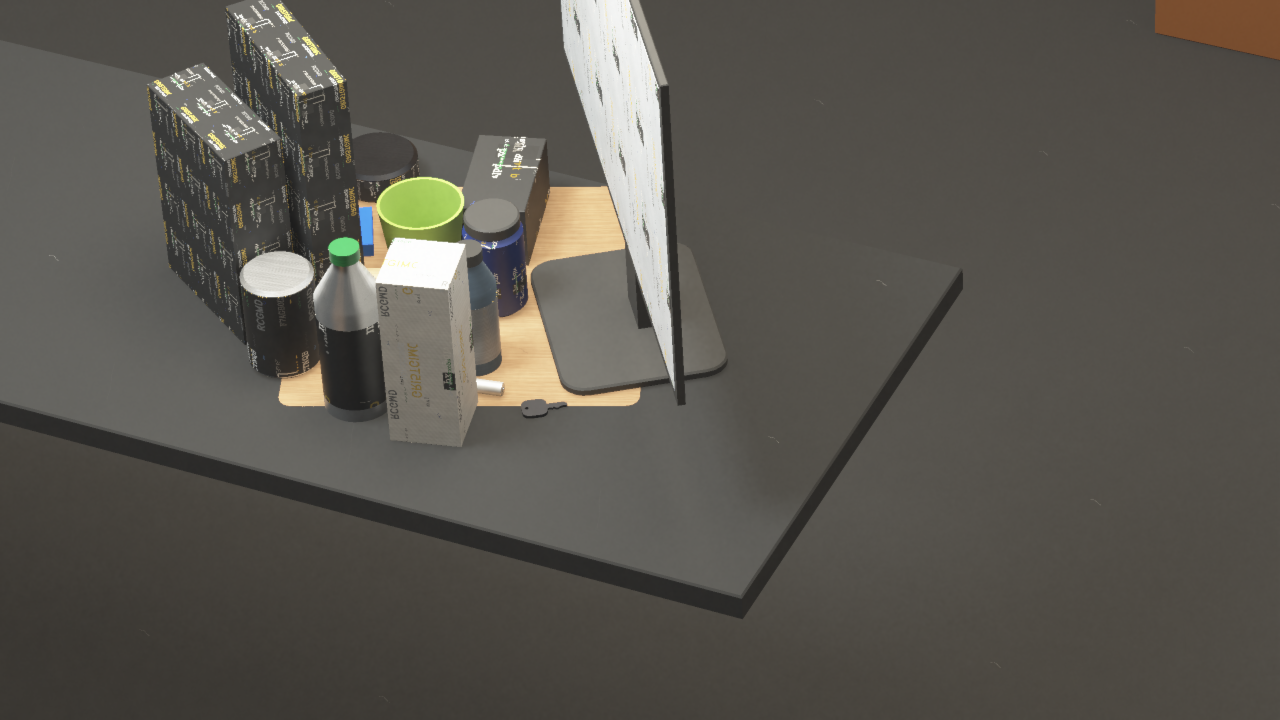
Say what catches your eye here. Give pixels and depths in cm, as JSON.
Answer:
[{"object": "monitor", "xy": [635, 285], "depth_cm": 563.6}, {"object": "jar", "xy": [500, 249], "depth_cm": 565.0}]

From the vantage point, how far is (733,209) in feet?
23.40

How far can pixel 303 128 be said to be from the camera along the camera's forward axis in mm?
5546

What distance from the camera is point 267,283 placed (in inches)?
220.10

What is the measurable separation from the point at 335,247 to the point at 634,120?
0.34 metres

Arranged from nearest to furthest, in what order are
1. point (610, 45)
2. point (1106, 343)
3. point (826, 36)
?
point (610, 45) → point (1106, 343) → point (826, 36)

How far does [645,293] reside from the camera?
5485 millimetres

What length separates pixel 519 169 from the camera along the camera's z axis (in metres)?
5.79

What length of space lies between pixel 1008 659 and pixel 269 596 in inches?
34.19

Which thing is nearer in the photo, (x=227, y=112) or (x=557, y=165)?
(x=227, y=112)

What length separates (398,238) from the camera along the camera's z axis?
5.49 m

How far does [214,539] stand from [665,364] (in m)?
1.37

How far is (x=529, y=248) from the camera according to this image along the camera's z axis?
5772 mm

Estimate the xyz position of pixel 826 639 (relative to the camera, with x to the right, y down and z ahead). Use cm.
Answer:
(21.4, 32.1, 647.5)

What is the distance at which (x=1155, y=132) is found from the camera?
7219 millimetres

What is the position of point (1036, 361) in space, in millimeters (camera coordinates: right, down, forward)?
(483, 2, 6860)

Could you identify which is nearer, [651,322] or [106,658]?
[651,322]

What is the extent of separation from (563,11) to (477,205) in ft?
0.82
